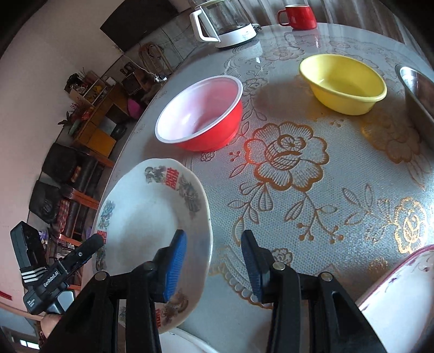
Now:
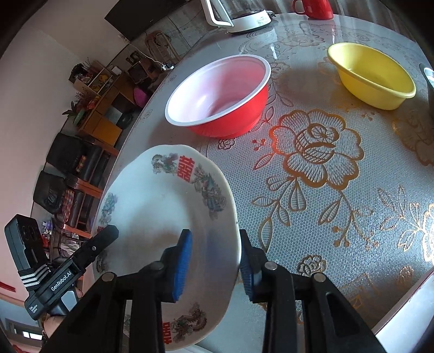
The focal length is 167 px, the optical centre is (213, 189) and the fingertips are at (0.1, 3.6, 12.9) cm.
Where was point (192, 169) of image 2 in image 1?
[177, 179]
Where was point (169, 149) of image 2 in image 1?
[158, 162]
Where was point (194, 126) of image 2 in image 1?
[179, 143]
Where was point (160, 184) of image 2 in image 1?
[151, 192]
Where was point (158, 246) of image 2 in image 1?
[150, 245]
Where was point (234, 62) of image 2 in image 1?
[214, 82]
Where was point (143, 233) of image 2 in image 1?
[137, 235]
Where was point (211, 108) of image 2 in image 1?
[195, 125]
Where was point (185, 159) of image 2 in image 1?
[171, 171]
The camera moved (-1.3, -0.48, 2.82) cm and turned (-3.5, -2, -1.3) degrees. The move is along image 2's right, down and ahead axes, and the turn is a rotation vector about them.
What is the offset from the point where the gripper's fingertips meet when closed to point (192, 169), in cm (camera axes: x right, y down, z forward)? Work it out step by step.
In image 1: (177, 179)
Lens distortion: small
Corrected for the turn = (177, 179) rotated by (3.5, 2, 1.3) degrees = (183, 168)
Parallax in x = 183 − 192 = -9 px, too small to triangulate
Depth ≈ 13.7 cm
Right of the camera = (x − centre x) × depth / focal length = (192 − 213) × 13.7 / 167 = -1.7 cm
Down from the camera = (y − centre y) × depth / focal length = (169 − 189) × 13.7 / 167 = -1.6 cm
From the fingertips = (right, down, depth) − fingertips = (-1.7, -1.6, 13.7) − (0.1, 3.6, 12.9) = (-1.8, -5.2, 0.8) cm
Between the fingers? no
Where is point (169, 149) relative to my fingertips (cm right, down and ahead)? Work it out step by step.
In image 1: (158, 162)
Lens distortion: small
Corrected for the turn = (158, 162) rotated by (3.5, 2, 1.3) degrees = (165, 151)
Parallax in x = 165 − 169 = -4 px, too small to triangulate
Depth ≈ 15.6 cm
Right of the camera ≈ -4.3 cm
Down from the camera ≈ -3.9 cm
From the fingertips = (right, down, depth) − fingertips = (-4.3, -3.9, 15.6) − (0.1, 3.6, 12.9) = (-4.4, -7.5, 2.7) cm
Between the fingers? no
